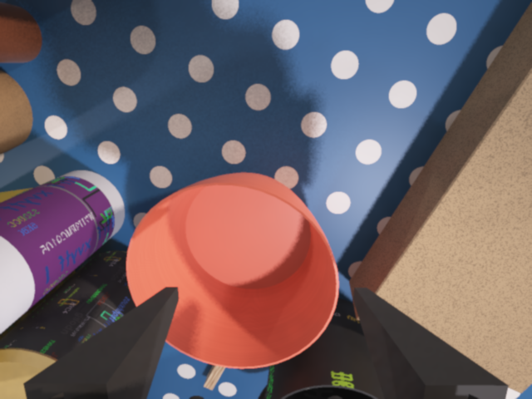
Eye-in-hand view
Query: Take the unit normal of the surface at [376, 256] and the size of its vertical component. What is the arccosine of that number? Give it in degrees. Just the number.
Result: 90
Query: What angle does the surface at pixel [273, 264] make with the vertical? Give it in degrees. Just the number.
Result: 90
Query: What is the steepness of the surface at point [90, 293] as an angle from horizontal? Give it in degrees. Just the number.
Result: 90
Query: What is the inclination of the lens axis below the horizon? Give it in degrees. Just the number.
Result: 69
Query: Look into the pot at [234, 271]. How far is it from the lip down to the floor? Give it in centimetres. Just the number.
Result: 6.3
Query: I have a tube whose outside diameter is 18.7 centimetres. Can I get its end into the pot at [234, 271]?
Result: no
